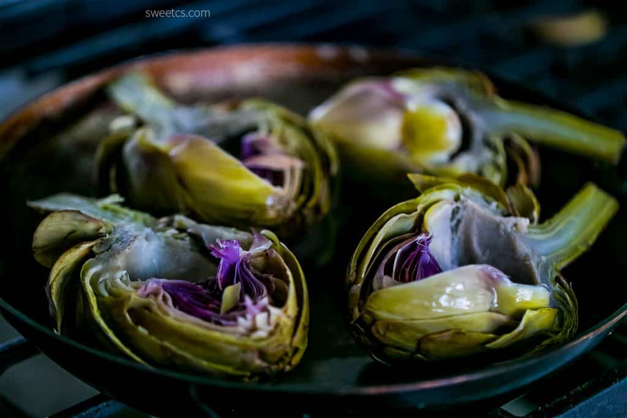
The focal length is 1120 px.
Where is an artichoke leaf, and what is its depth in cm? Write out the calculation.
Position in the image: (437, 325)
Edges: (373, 334), (514, 320)
Size in the image = sqrt((514 - 373)^2 + (334 - 320)^2) = 142 px
True size ≈ 4.8 cm
Distance from the camera = focal length * true size / size in the image = 1120 * 4.8 / 142 = 37.9 cm
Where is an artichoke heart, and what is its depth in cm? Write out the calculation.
Position in the image: (172, 287)
Edges: (34, 244), (305, 331)
Size in the image = sqrt((305 - 34)^2 + (331 - 244)^2) = 285 px
True size ≈ 9.8 cm
Distance from the camera = focal length * true size / size in the image = 1120 * 9.8 / 285 = 38.5 cm
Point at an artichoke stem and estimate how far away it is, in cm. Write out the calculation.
Position in the image: (555, 129)
Edges: (479, 111), (623, 148)
Size in the image = sqrt((623 - 479)^2 + (148 - 111)^2) = 149 px
True size ≈ 6.2 cm
Distance from the camera = focal length * true size / size in the image = 1120 * 6.2 / 149 = 46.6 cm
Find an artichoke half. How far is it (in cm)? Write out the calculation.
Position in the image: (449, 128)
Edges: (309, 118), (623, 140)
Size in the image = sqrt((623 - 309)^2 + (140 - 118)^2) = 315 px
True size ≈ 13.2 cm
Distance from the camera = focal length * true size / size in the image = 1120 * 13.2 / 315 = 46.9 cm
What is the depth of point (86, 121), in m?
0.501
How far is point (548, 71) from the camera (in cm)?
62.0
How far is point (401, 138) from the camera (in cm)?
46.6
